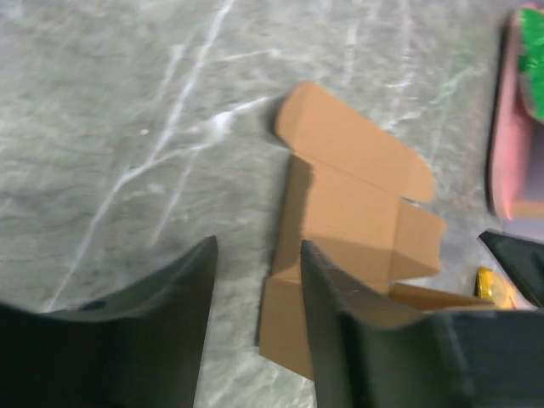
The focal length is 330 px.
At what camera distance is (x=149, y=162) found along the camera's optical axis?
17.0cm

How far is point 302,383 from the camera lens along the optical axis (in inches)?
10.40

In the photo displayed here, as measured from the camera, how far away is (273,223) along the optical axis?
23.1 cm

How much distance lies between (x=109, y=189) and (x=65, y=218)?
2.2 cm

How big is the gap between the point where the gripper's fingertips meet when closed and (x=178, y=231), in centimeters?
5.6

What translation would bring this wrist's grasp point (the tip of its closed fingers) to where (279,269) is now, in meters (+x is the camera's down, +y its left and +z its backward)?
(0.025, -0.012, -0.076)

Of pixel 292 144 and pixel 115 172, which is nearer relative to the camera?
pixel 115 172

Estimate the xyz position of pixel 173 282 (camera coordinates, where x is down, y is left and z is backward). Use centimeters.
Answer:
(2.1, 2.7, -9.3)

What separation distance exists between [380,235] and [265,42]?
21.2 centimetres

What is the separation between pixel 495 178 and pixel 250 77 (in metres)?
0.50

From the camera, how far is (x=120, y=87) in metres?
0.16

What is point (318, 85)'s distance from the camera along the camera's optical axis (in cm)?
24.6

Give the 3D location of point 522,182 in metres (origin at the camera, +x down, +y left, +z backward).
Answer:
(-0.046, -0.482, -0.630)

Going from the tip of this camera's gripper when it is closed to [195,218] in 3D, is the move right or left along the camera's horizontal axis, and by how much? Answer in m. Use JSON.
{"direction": "left", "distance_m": 0.037}

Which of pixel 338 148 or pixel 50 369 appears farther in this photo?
pixel 338 148

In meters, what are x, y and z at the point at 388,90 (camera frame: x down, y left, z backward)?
(-0.114, -0.116, -0.325)

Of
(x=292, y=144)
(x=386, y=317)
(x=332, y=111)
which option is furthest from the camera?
(x=332, y=111)

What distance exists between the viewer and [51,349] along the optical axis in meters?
0.04

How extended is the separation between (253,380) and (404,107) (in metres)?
0.30

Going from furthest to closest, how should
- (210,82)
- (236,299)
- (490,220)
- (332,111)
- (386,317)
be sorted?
(490,220), (332,111), (236,299), (210,82), (386,317)

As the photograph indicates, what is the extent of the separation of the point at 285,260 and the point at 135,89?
0.14m

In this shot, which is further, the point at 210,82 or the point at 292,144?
the point at 292,144

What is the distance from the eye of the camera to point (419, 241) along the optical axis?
1.163ft

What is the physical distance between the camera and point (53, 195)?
0.14 meters

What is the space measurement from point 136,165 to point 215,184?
4.7cm

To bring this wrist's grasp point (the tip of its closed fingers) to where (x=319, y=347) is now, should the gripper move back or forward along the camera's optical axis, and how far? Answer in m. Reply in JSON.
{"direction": "back", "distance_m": 0.055}

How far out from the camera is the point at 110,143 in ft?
0.51
